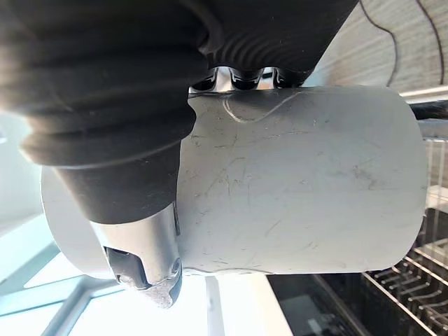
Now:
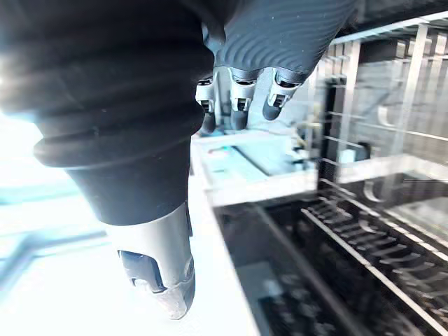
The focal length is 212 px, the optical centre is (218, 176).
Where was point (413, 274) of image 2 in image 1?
[433, 308]
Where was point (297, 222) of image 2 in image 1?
hidden
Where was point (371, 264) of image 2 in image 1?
[400, 301]
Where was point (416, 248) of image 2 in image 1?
[437, 286]
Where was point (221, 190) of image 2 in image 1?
hidden
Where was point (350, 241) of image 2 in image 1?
[381, 281]
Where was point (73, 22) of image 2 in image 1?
on the gripper
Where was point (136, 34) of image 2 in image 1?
on the gripper
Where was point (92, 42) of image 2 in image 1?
on the gripper
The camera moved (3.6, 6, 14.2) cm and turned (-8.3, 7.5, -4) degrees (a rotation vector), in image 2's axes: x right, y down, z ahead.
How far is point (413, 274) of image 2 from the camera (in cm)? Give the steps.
Match in image 1: (433, 308)
Lens distortion: too large to triangulate
Depth ≈ 29.3 cm
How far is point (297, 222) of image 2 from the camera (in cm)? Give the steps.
Match in image 1: hidden, so can't triangulate
Depth ≈ 43.1 cm
